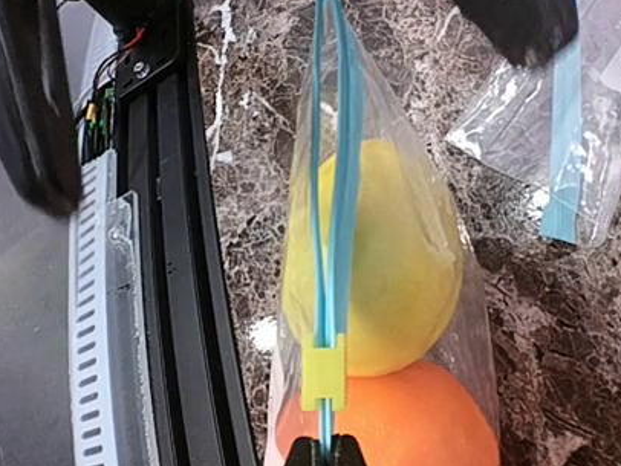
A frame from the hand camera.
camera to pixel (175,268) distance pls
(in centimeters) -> 29.2 cm.
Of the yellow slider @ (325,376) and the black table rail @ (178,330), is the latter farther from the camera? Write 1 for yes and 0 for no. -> 1
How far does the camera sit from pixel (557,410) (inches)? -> 6.8 in.
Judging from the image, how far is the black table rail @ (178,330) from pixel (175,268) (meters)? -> 0.038 m.
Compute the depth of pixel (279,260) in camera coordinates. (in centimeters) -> 26.0 cm.
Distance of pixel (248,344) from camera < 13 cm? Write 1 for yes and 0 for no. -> 0
